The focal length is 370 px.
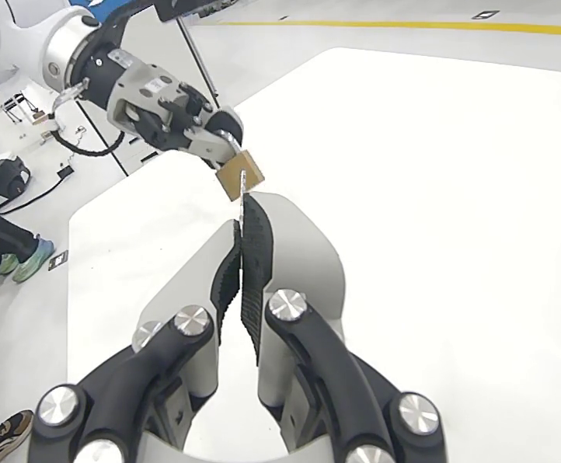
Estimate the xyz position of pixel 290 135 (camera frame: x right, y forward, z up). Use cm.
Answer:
(1.8, 52.8, 13.5)

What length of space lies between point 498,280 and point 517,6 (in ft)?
9.411

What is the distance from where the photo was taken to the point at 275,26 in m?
4.259

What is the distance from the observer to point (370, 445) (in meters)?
0.065

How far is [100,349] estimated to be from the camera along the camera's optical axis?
1.166 feet

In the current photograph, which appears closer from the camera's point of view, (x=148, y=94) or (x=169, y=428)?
(x=169, y=428)

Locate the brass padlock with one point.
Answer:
(235, 173)

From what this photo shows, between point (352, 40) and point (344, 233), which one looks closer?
point (344, 233)

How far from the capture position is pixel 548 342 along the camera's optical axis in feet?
0.752

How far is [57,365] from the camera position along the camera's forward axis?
1.347 metres

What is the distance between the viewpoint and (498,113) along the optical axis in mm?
397

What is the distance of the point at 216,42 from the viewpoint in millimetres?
4617

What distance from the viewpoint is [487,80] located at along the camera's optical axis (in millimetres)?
447

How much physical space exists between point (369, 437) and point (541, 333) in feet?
0.705

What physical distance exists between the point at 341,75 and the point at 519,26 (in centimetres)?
220.7

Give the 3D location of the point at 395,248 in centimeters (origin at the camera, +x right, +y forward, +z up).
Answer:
(9.3, 31.7, -1.3)

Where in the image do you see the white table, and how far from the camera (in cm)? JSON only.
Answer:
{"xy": [456, 176], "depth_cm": 35.2}

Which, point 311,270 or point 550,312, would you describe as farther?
point 550,312

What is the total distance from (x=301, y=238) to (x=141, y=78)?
0.889 ft
